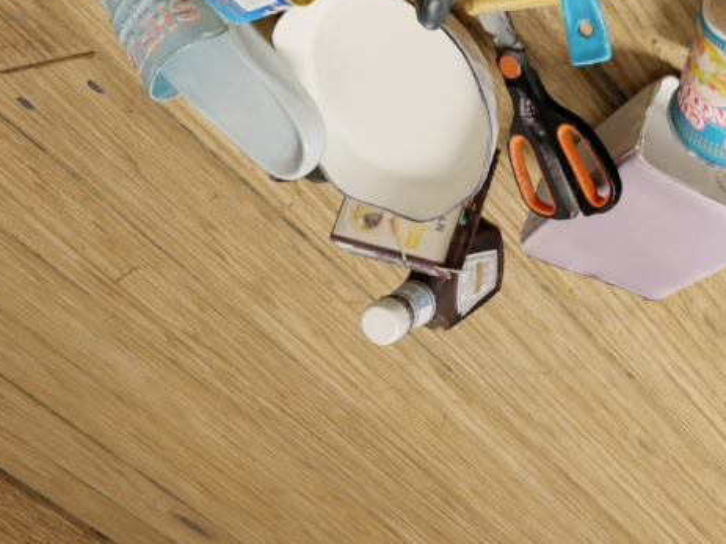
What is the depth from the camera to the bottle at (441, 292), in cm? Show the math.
Edge pixels: (365, 336), (502, 237)
Physical size across the view ≈ 15.0 cm
Apparent size = √((502 - 365)² + (336 - 237)²) = 169 px
Focal length ≈ 1440 px
Distance from the camera = focal length × physical size / apparent size = 1440 × 15.0 / 169 = 127.8 cm
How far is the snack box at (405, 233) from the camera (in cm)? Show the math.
Edge pixels: (333, 224), (484, 225)
Physical size across the view ≈ 12.9 cm
Apparent size = √((484 - 333)² + (225 - 224)²) = 151 px
Distance from the camera = focal length × physical size / apparent size = 1440 × 12.9 / 151 = 123.0 cm
